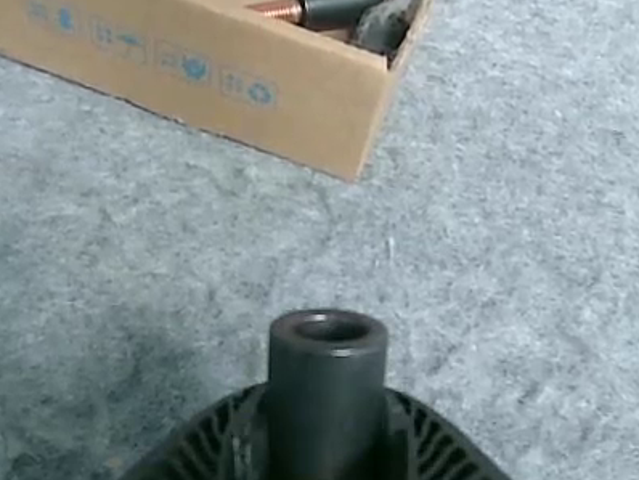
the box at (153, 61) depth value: 9 inches.
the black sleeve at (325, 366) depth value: 4 inches.
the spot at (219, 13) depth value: 9 inches.
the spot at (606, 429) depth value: 8 inches.
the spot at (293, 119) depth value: 9 inches.
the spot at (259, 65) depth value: 9 inches.
